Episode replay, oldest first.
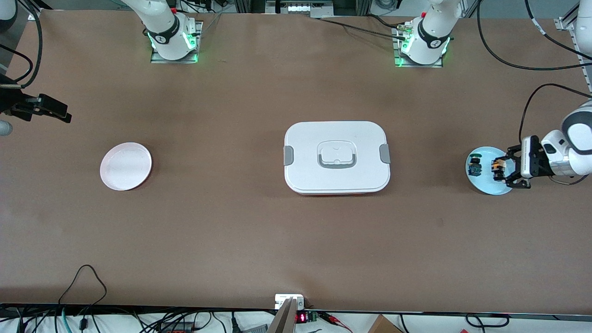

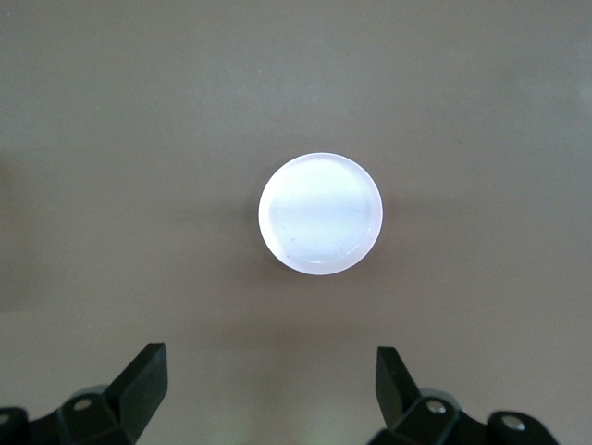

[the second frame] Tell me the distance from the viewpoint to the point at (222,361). 602 millimetres
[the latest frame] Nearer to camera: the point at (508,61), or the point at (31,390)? the point at (508,61)
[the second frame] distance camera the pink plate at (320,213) 545 millimetres
